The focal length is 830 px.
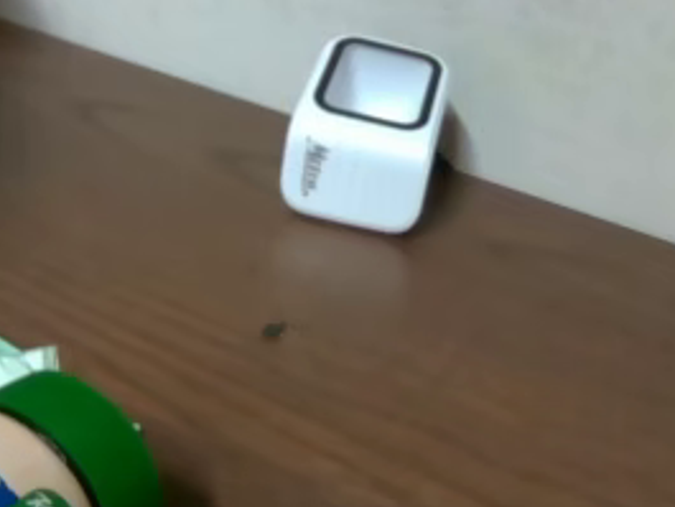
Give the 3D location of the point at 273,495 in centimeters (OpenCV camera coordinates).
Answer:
(-2.3, 9.2, 32.2)

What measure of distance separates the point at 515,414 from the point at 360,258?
0.479 ft

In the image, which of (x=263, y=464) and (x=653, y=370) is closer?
(x=263, y=464)

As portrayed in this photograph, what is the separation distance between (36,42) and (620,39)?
0.447m

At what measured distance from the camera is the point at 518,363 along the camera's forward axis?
41.5 centimetres

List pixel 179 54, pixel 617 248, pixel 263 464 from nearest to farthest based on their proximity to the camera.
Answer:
pixel 263 464
pixel 617 248
pixel 179 54

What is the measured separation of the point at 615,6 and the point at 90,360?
379mm

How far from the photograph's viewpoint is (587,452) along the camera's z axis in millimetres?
360

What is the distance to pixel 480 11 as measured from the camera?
563 millimetres

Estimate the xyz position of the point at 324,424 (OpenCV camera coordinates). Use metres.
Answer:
(-0.004, 0.073, 0.360)

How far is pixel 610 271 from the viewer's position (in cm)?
51.5

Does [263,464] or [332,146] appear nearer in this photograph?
[263,464]

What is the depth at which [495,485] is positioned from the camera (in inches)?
13.27

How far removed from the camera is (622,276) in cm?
51.0

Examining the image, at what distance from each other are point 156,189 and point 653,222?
0.333 meters

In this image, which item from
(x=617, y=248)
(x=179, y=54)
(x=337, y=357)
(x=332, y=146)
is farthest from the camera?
(x=179, y=54)

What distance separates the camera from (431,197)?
57.1 cm

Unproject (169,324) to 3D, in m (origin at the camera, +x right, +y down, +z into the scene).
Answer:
(-0.076, 0.034, 0.411)

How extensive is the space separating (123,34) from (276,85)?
128 mm

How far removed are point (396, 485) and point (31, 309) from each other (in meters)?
0.188

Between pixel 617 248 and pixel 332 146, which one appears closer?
pixel 332 146

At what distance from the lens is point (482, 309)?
455mm

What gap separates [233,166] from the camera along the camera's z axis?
0.566 metres
